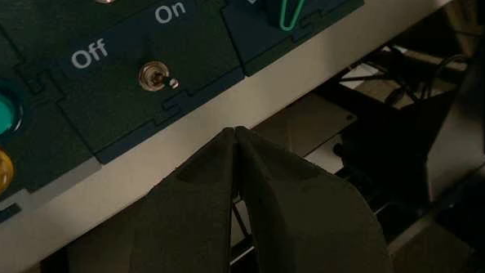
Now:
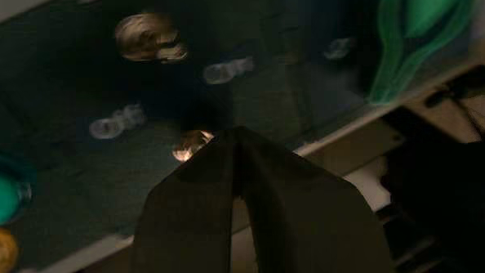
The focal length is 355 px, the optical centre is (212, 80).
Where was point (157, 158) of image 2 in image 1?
[125, 87]
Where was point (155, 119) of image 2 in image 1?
[120, 52]
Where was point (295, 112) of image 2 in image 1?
[230, 48]
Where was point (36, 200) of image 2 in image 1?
[30, 122]
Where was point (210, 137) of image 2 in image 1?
[164, 67]
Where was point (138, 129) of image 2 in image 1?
[107, 60]
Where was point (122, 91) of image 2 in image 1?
[93, 28]
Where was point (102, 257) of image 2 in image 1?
[86, 180]
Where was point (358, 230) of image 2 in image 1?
on the gripper
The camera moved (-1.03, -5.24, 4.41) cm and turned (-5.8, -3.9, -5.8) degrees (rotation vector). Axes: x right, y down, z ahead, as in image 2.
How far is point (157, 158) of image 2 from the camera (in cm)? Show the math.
In image 1: (125, 87)
Lens distortion: small
Corrected for the turn = (125, 87) rotated by (5.8, 3.9, 5.8) degrees = (151, 44)
Parallax in y = 44 - 158 = -114 px
Pixels from centre = 44 - 80 = -36 px
Depth = (focal length * move down - pixels from centre * move ahead) / parallax = (355 * (-5.24) - (-36) * 4.41) / (-114) = (-1860.2 - (-158.76)) / (-114) = -1701.44 / (-114) = 14.9 cm
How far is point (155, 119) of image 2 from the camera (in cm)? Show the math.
In image 1: (120, 52)
Lens distortion: small
Corrected for the turn = (120, 52) rotated by (5.8, 3.9, 5.8) degrees = (149, 8)
Parallax in y = 8 - 119 = -111 px
Pixels from centre = 8 - 80 = -72 px
Depth = (focal length * move down - pixels from centre * move ahead) / parallax = (355 * (-5.24) - (-72) * 4.41) / (-111) = (-1860.2 - (-317.52)) / (-111) = -1542.68 / (-111) = 13.9 cm
